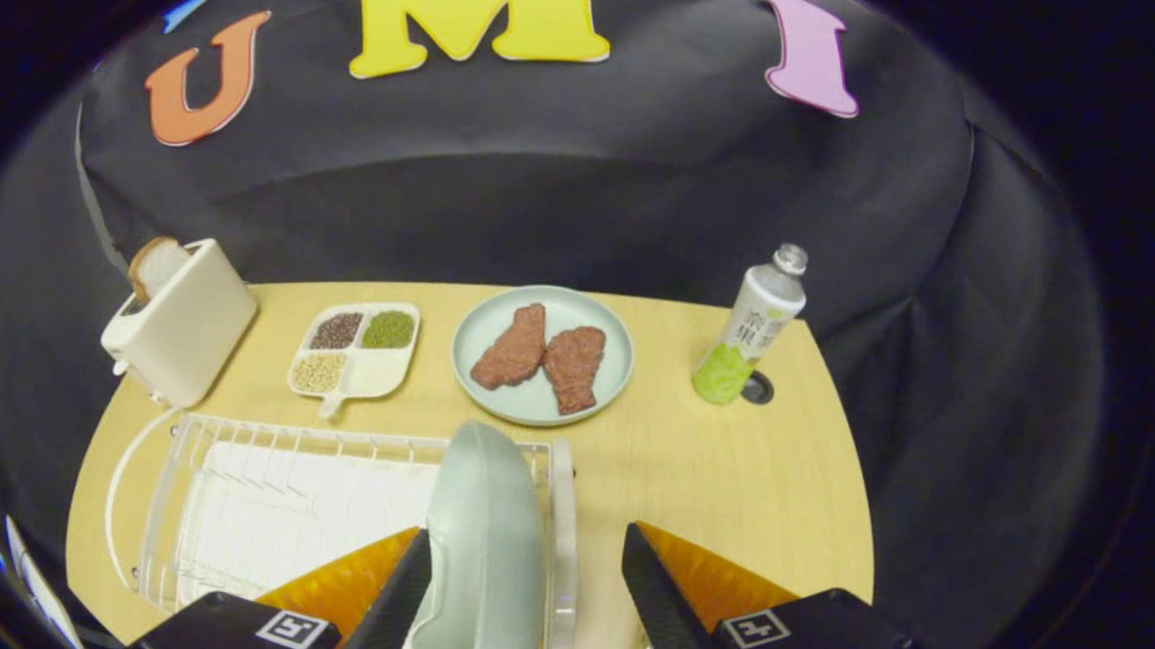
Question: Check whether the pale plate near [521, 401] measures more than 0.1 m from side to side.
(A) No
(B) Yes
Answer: (B) Yes

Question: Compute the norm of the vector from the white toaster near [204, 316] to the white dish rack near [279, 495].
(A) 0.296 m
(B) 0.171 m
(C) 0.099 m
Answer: (A) 0.296 m

